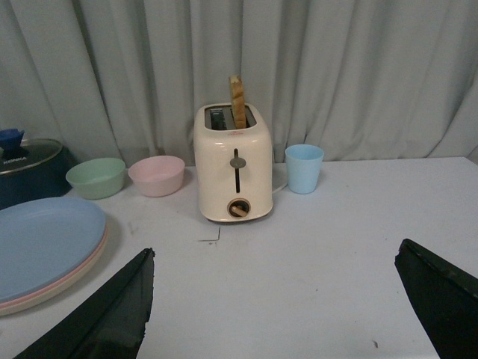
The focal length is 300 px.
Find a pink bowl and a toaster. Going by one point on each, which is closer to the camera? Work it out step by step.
Pink bowl: at (148, 170), depth ~ 67.2 cm
Toaster: at (233, 157), depth ~ 46.0 cm
Compare the depths: 46.0 < 67.2
Closer: toaster
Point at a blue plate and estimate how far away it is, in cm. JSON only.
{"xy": [48, 235], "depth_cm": 50.5}
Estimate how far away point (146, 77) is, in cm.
60.5
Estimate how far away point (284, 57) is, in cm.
59.1
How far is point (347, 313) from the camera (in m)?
0.38
